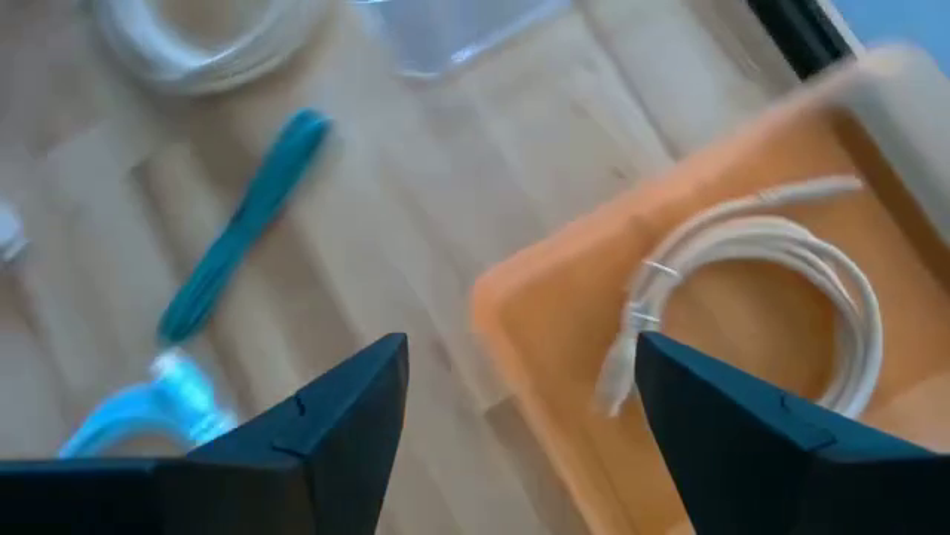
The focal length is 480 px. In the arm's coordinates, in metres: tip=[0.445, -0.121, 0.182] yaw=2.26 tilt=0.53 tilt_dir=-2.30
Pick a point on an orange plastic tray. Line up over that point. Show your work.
Orange plastic tray: at (747, 311)
Where the gripper would land: (530, 350)
Error right in the picture ≈ 0.131 m
Error up in the picture ≈ 0.023 m
Picture right, in the arm's axes = (cos(yaw), sin(yaw)) = (cos(2.26), sin(2.26)) = (-0.636, 0.772)
Picture up, in the arm's axes = (-sin(yaw), cos(yaw)) = (-0.772, -0.636)
Move = error right × picture right + error up × picture up = 0.131 × (-0.636, 0.772) + 0.023 × (-0.772, -0.636) = (-0.101, 0.087) m
Goal = tip + move = (0.445, -0.121) + (-0.101, 0.087) = (0.344, -0.034) m
Length of the move = √((-0.101)² + 0.087²) = 0.133 m
Lined up before the move (within 0.02 m)? 0.133 ≥ 0.02, so no
